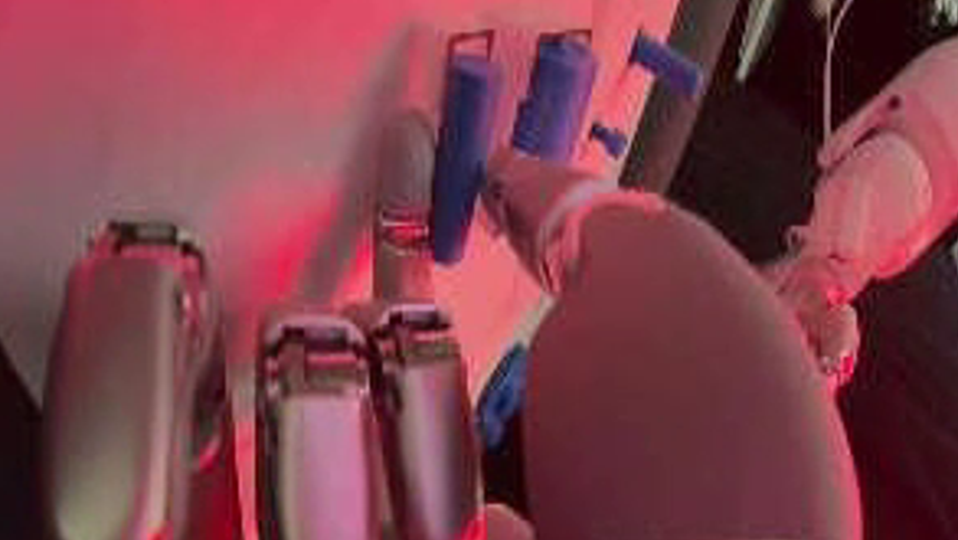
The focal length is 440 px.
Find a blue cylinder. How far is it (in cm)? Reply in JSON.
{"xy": [550, 119], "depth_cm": 14.1}
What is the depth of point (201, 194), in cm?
8.4
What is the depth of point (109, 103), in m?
0.060
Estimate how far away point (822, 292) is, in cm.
28.3
